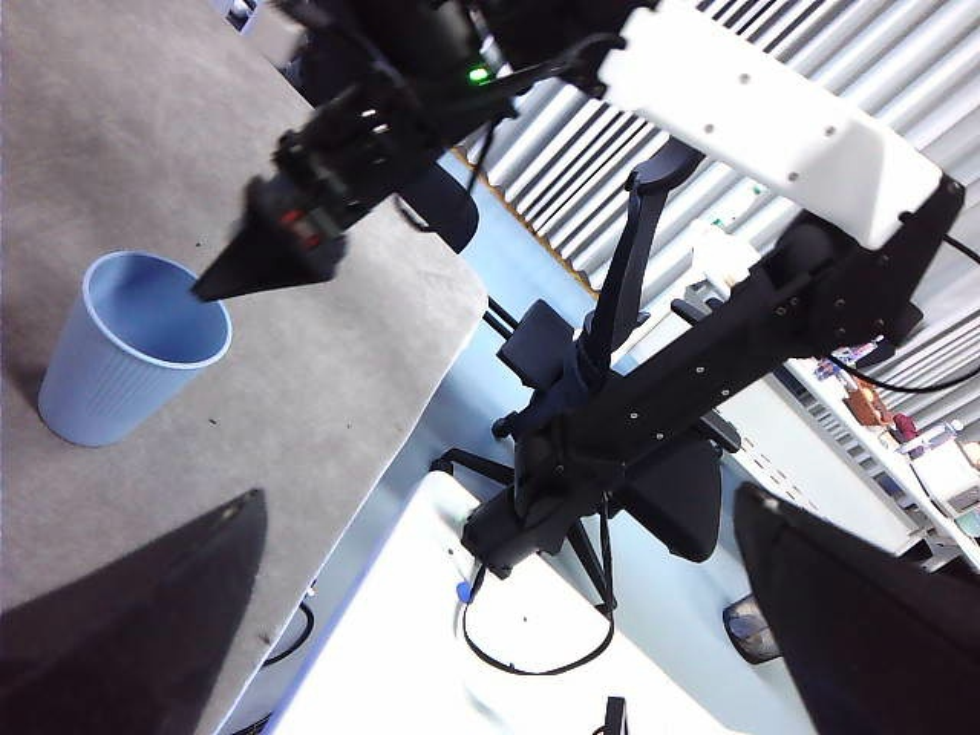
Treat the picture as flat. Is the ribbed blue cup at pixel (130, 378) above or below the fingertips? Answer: above
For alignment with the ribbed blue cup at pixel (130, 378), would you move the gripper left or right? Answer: left
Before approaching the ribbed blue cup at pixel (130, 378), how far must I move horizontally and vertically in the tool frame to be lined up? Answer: left by 20.5 cm, down by 6.9 cm
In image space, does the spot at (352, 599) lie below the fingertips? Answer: yes
